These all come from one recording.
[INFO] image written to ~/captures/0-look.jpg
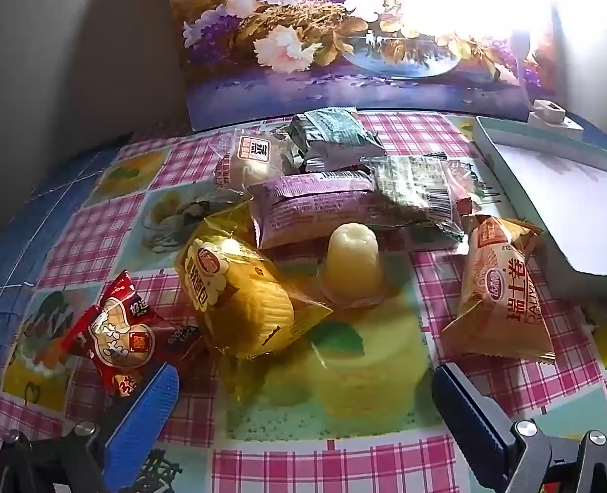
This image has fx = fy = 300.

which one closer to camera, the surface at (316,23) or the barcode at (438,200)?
barcode at (438,200)

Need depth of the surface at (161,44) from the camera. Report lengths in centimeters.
40.0

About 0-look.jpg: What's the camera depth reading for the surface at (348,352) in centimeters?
15.8

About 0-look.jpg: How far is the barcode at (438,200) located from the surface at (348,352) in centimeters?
10.9

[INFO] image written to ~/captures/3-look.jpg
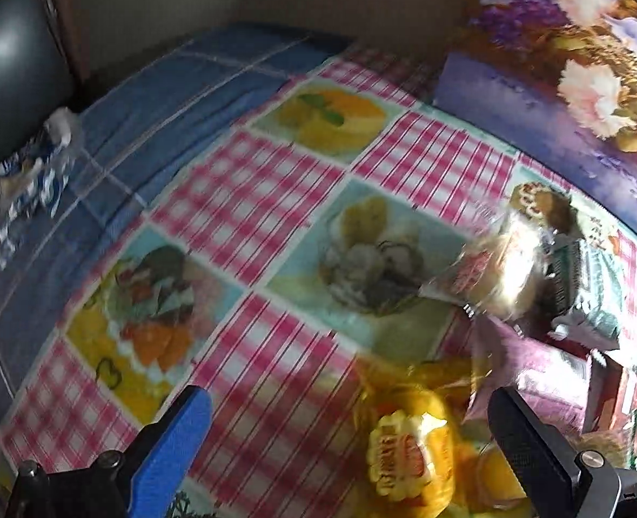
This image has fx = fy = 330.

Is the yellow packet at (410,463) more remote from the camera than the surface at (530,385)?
nope

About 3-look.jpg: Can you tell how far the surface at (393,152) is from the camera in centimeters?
28.7

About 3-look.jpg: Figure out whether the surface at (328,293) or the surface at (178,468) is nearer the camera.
surface at (178,468)

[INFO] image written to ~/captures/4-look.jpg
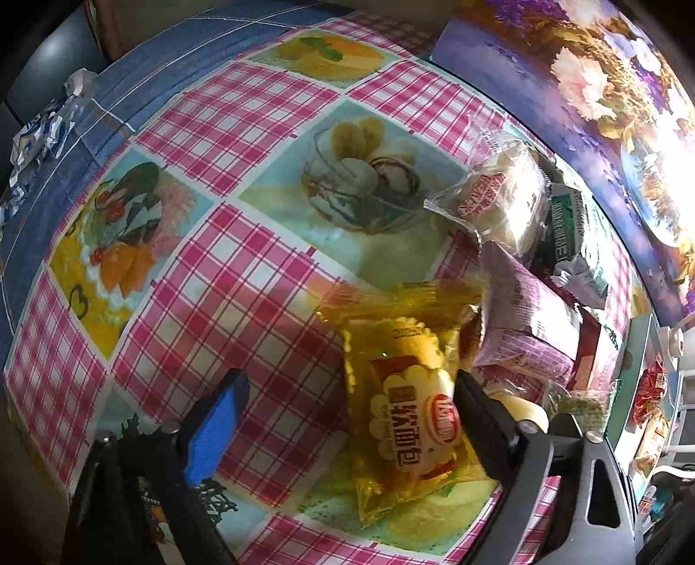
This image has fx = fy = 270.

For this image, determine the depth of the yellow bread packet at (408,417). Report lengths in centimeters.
8.6

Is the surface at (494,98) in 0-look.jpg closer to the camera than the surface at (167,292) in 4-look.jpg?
nope

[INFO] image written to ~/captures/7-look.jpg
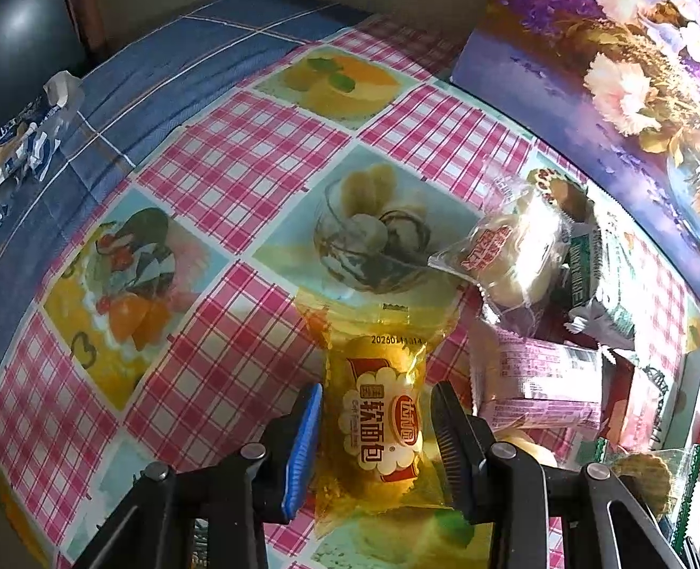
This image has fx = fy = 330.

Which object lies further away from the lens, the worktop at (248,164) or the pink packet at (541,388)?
worktop

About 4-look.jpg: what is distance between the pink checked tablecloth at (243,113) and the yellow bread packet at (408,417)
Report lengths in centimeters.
21.4

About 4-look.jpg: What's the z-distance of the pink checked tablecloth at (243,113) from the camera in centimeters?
15.1

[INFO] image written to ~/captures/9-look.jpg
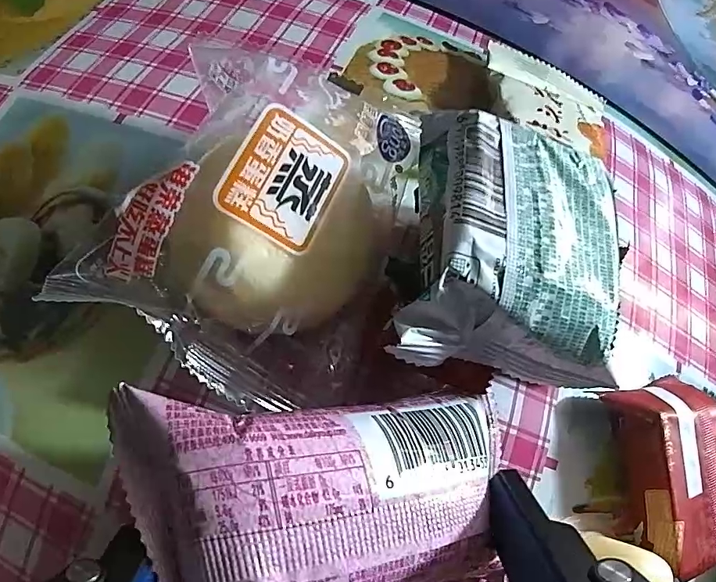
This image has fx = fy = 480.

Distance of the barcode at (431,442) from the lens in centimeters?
10.3

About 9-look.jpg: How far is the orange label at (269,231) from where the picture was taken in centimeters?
11.1

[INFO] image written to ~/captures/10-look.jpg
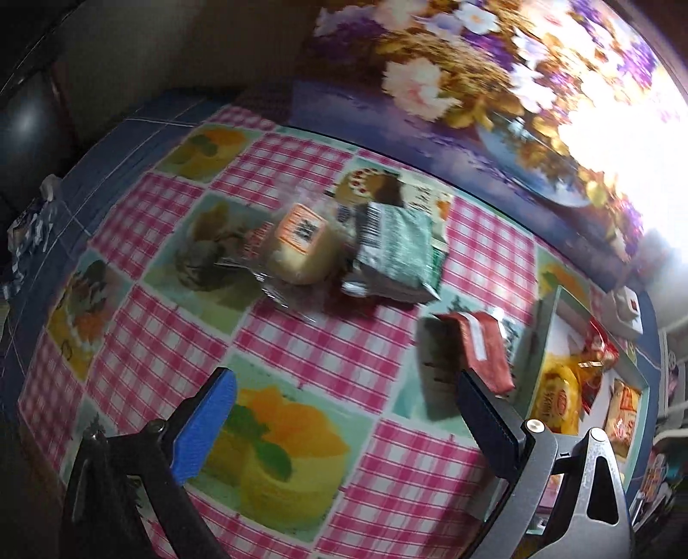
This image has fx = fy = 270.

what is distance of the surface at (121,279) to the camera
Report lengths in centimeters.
19.7

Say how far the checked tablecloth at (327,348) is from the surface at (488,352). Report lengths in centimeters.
12.5

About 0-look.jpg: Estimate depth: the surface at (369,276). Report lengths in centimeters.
17.0

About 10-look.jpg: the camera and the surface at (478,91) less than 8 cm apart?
nope

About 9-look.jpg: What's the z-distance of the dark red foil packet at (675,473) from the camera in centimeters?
12.6

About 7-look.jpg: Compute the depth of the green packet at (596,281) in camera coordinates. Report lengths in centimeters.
14.8

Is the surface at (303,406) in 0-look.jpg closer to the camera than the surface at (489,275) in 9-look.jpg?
nope

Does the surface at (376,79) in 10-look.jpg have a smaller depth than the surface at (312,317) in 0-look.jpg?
nope

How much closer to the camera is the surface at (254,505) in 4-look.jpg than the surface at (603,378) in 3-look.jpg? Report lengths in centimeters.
6.5

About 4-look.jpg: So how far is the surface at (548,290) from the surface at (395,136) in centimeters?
14.2

